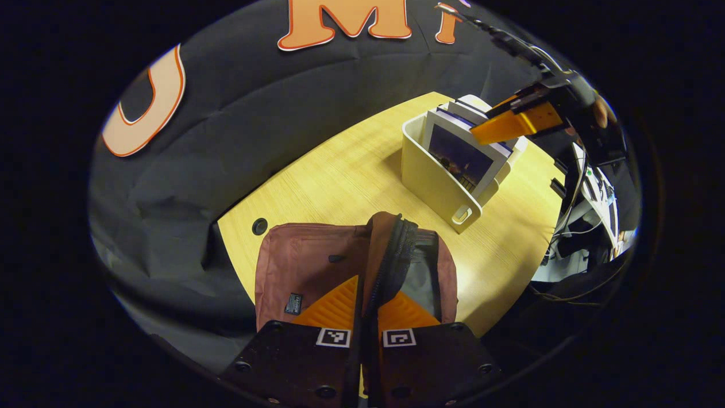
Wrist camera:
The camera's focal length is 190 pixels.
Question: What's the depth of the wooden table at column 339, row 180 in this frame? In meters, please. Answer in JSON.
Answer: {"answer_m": 0.502}

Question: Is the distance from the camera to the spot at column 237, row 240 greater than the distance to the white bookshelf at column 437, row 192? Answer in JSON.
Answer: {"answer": true}

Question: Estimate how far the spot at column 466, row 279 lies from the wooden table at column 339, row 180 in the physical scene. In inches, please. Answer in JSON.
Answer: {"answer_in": 17.0}

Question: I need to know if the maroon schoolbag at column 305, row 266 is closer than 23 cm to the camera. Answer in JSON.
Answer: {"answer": false}

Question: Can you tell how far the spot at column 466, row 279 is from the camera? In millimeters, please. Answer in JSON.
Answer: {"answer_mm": 335}

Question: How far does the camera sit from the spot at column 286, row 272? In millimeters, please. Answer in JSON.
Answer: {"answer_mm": 308}

